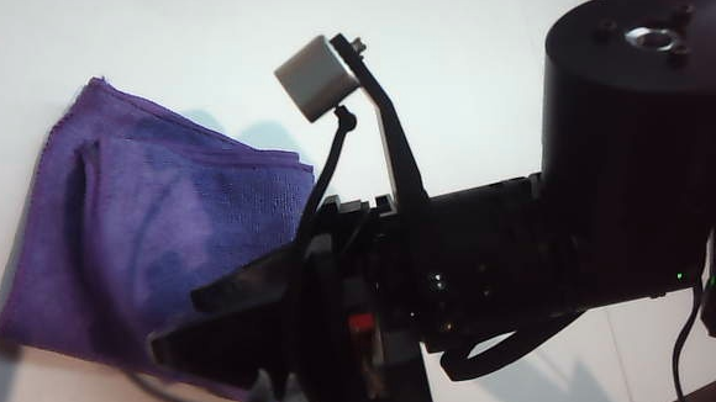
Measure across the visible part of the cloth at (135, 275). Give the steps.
Actual size ≈ 14.1 cm
Edge pixels: (103, 362), (194, 123)
Size in pixels = sqrt((194 - 103)^2 + (362 - 123)^2) = 256 px
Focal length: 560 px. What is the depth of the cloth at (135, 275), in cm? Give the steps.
Depth = focal length * actual size / size in pixels = 560 * 14.1 / 256 = 30.8 cm
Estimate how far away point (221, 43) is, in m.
0.379
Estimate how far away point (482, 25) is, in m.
0.586
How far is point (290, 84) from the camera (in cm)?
21.4
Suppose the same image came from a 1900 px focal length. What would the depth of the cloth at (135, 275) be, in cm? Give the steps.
Depth = focal length * actual size / size in pixels = 1900 * 14.1 / 256 = 104.6 cm
